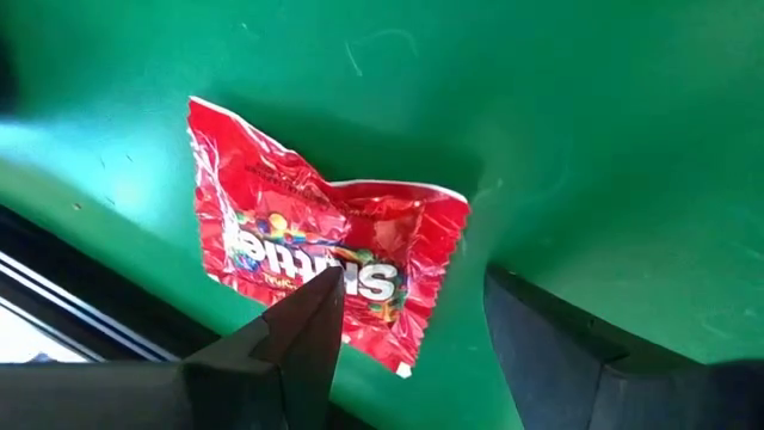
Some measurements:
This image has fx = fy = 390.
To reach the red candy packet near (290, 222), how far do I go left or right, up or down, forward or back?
3.6cm to the left, 1.8cm up and 0.4cm forward

